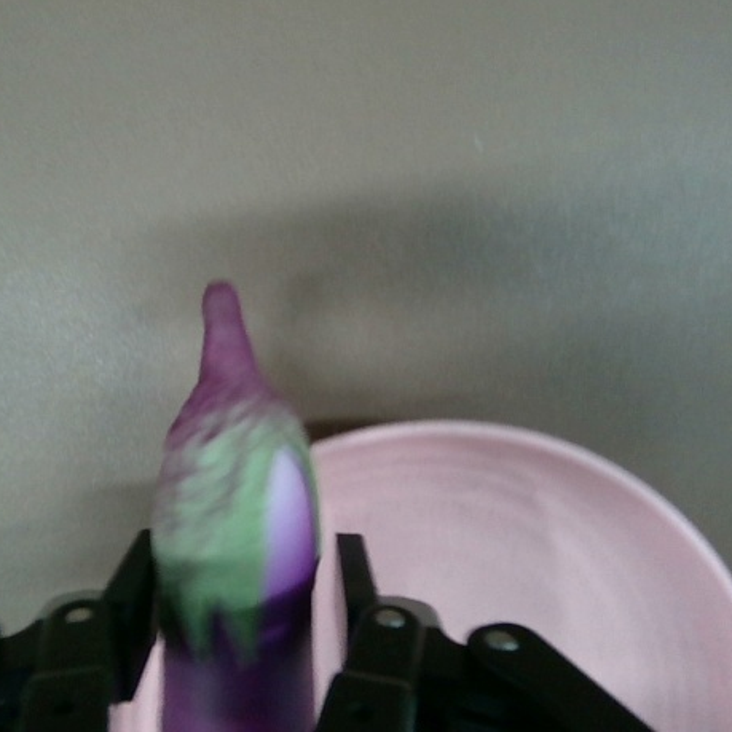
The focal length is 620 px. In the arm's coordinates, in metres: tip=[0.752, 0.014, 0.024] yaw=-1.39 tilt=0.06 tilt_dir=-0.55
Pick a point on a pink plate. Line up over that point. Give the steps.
Pink plate: pixel (491, 523)
Spot straight below the gripper: (250, 589)
Gap right in the image ≈ 0.073 m
Gap up in the image ≈ 0.009 m
Image right, in the arm's axes = (cos(yaw), sin(yaw)) = (cos(-1.39), sin(-1.39)) = (0.180, -0.984)
Image up, in the arm's axes = (-sin(yaw), cos(yaw)) = (0.984, 0.180)
Move = gap right * image right + gap up * image up = 0.073 * (0.180, -0.984) + 0.009 * (0.984, 0.180) = (0.022, -0.070) m
New position = tip + move = (0.752, 0.014) + (0.022, -0.070) = (0.774, -0.056) m
Distance to move = sqrt(0.022^2 + (-0.070)^2) = 0.073 m
Lined up to begin with (within 0.02 m)? 0.073 >= 0.02, so no
